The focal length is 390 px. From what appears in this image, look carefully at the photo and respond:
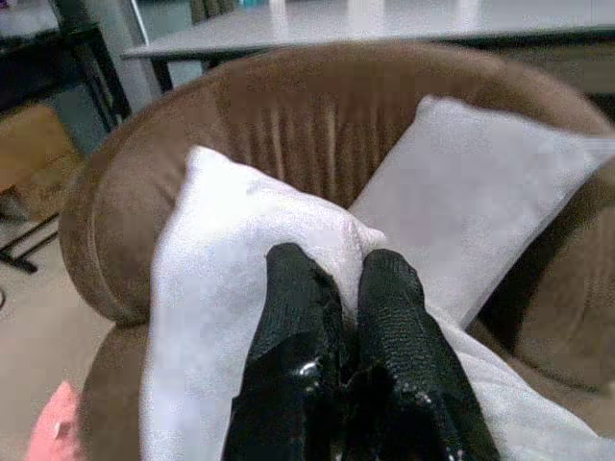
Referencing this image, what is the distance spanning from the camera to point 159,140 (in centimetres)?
67.5

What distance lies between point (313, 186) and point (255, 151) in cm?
12.5

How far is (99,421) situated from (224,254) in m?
0.602

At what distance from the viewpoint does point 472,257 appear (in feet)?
1.410

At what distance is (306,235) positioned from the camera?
9.4cm

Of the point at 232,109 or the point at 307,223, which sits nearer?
the point at 307,223

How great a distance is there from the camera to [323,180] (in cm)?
70.4

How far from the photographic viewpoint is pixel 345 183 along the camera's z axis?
696mm

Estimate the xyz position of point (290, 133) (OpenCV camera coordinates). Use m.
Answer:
(-0.032, -0.168, 0.700)

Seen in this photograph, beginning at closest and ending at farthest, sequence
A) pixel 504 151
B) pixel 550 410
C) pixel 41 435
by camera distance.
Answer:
pixel 550 410 < pixel 504 151 < pixel 41 435

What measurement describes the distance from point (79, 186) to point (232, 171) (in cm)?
58.5

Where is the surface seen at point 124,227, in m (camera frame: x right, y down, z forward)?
(-0.299, 0.000, 0.631)

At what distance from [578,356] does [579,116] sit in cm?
31.1

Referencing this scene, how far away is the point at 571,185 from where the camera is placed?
407 millimetres

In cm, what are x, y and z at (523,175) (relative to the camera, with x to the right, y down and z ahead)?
(23.3, -5.7, 42.5)

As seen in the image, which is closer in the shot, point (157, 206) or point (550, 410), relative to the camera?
point (550, 410)

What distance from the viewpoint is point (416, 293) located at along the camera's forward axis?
0.076 m

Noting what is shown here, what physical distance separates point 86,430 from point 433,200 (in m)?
0.590

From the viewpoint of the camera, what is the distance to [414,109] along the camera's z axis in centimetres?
63.3

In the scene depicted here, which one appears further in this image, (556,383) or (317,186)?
(317,186)

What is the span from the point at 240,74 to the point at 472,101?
407 mm

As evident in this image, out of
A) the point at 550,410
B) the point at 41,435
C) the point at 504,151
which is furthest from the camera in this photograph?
the point at 41,435

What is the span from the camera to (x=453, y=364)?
60 mm
